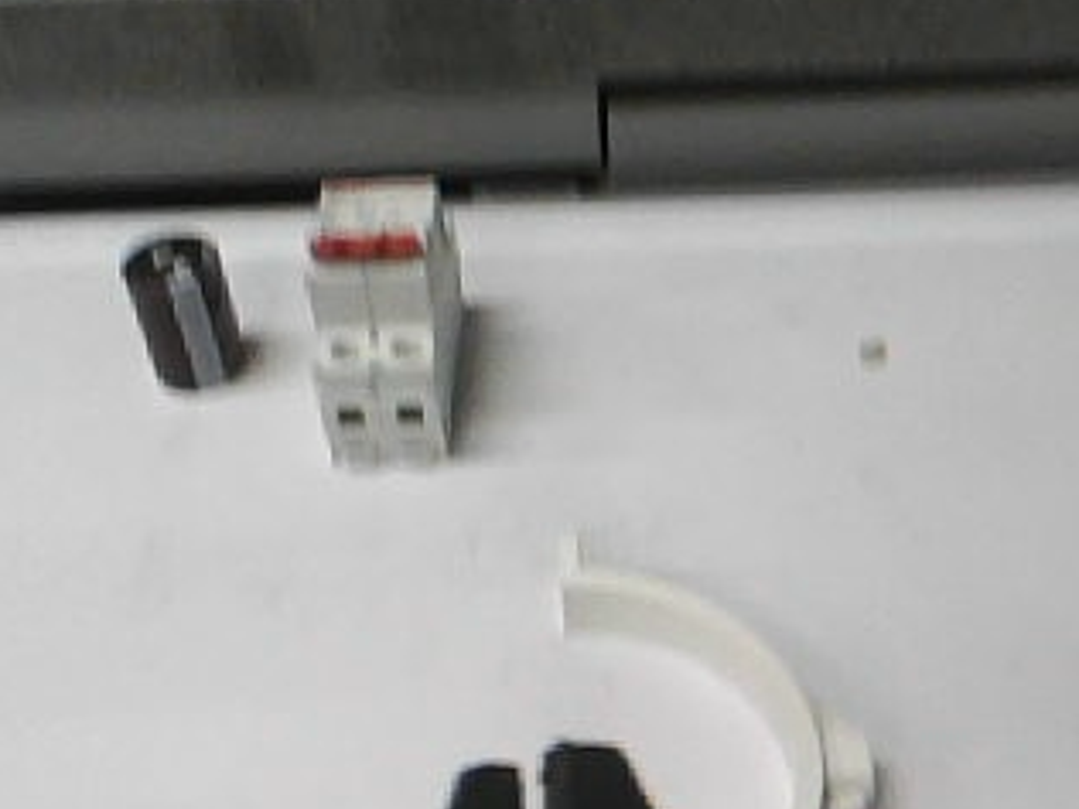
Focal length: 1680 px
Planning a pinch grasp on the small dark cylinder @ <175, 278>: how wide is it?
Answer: The real-world width of the small dark cylinder @ <175, 278> is close to 1.1 in.
